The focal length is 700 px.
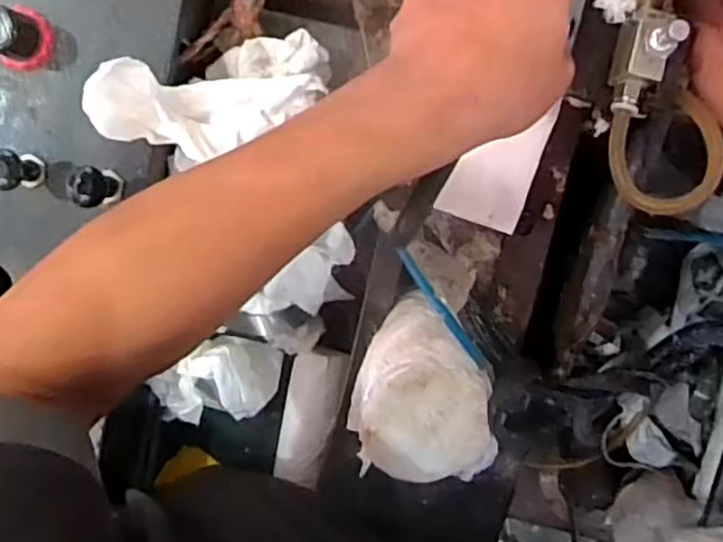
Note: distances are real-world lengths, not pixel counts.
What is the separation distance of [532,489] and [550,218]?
0.345 metres

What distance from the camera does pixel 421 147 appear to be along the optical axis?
302mm

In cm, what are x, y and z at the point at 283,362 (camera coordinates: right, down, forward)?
(-6.1, 7.1, 54.4)

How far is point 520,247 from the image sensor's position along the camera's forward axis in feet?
1.524

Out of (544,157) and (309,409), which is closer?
(544,157)

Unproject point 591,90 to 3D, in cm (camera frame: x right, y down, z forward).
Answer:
(13.2, -10.4, 40.3)

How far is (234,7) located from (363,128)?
22.5 centimetres

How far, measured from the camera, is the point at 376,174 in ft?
0.988

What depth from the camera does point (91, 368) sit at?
288 mm

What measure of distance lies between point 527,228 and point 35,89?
1.063 ft

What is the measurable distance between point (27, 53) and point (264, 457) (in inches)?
13.29

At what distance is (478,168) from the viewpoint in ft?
1.484

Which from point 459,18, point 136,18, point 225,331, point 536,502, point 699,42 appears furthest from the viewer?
point 536,502

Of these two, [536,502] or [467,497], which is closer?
[467,497]

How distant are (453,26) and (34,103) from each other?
27.5 centimetres

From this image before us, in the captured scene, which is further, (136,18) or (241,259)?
(136,18)

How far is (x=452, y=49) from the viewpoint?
0.302 meters

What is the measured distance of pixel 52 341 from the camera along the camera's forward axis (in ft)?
0.917

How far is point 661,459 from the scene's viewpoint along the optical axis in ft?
2.089

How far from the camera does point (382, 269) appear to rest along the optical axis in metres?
0.465

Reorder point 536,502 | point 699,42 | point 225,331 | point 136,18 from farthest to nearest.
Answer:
point 536,502 > point 225,331 > point 136,18 > point 699,42

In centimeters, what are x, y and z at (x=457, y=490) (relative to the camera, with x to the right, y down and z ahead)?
(6.5, 14.8, 47.3)

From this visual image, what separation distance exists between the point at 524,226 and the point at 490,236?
0.023m
